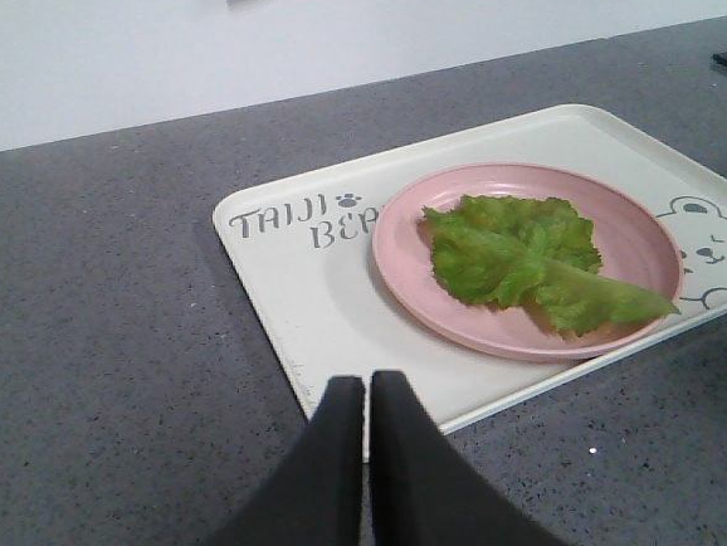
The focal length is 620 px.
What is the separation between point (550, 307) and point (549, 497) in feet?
0.367

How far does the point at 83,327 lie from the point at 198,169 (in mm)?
201

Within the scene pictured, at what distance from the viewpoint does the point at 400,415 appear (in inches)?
3.81

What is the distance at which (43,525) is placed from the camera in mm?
306

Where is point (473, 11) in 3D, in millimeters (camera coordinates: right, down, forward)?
(122, -291, 686)

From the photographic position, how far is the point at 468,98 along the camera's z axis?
0.658m

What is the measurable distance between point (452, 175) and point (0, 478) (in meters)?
0.356

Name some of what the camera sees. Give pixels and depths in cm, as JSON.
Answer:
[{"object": "round pink plate", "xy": [645, 232], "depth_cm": 43.7}, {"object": "green ruffled lettuce leaf", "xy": [526, 253], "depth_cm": 40.7}, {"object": "cream tray", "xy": [303, 312], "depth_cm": 41.0}]

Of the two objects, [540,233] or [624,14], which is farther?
[624,14]

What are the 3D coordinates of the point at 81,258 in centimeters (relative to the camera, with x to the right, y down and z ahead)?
(-21.1, -1.1, 46.6)

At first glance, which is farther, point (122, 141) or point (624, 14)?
point (624, 14)

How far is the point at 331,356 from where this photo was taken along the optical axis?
14.97 inches

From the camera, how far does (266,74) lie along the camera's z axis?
642 mm

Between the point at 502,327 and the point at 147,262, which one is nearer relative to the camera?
the point at 502,327

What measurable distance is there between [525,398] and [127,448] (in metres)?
0.218

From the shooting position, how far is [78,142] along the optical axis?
0.601 m

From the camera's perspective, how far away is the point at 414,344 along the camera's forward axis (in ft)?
1.265

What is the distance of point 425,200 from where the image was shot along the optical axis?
0.477 metres
